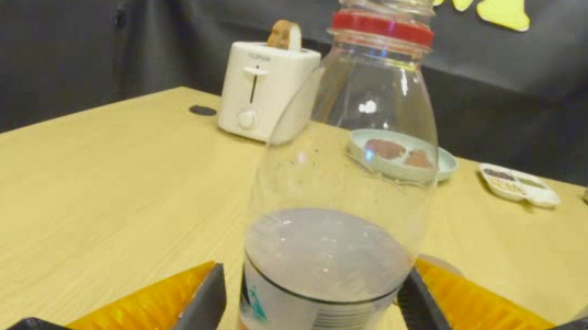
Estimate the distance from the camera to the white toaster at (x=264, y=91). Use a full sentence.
The z-distance from the camera to the white toaster at (x=264, y=91) is 52.0 cm.
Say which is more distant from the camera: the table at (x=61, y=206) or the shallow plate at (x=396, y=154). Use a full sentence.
Given the table at (x=61, y=206) and the shallow plate at (x=396, y=154), the farther one from the lens is the table.
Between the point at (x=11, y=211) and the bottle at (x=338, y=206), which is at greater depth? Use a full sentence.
Between the point at (x=11, y=211) and the bottle at (x=338, y=206), the greater distance from the camera belongs to the point at (x=11, y=211).
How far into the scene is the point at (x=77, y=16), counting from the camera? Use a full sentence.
The z-distance from the camera to the point at (x=77, y=16) is 66.5 cm.
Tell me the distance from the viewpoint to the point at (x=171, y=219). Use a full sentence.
The range from the camera to the point at (x=171, y=219) is 30.3 cm.
